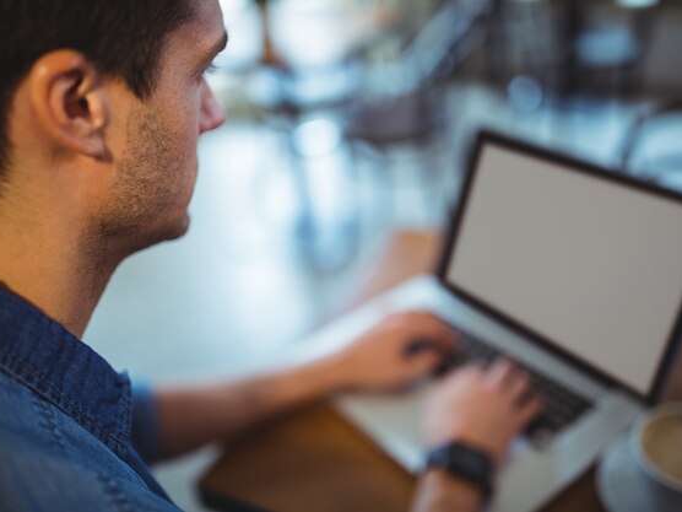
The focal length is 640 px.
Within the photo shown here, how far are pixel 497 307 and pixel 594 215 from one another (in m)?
0.20

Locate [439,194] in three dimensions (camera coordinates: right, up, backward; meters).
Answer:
(0.47, 0.29, -3.06)

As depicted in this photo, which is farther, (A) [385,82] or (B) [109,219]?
(A) [385,82]

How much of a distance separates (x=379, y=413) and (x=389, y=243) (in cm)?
48

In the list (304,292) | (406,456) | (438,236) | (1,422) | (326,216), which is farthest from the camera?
(326,216)

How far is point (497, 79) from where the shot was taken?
13.5 feet

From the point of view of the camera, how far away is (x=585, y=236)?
0.83 meters

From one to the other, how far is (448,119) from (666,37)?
206 centimetres

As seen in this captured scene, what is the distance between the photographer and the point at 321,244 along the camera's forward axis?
275cm

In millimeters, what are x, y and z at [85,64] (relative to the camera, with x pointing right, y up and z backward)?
(-173, 129, -437)

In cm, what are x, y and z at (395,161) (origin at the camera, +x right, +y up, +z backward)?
(29, 50, -339)

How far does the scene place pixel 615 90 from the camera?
3.85 m

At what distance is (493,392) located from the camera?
819 millimetres

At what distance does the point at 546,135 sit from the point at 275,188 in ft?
5.03

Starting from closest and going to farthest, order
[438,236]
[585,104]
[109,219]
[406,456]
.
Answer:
1. [109,219]
2. [406,456]
3. [438,236]
4. [585,104]

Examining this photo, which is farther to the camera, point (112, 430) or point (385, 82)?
point (385, 82)

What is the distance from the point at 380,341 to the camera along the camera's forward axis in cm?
92

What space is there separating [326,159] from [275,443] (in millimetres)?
2743

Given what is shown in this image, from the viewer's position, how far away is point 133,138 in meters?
0.50

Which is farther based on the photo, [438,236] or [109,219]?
[438,236]

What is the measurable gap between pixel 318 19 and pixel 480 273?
2.40 metres

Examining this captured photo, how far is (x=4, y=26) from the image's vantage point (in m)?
0.41

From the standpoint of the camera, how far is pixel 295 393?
877 mm
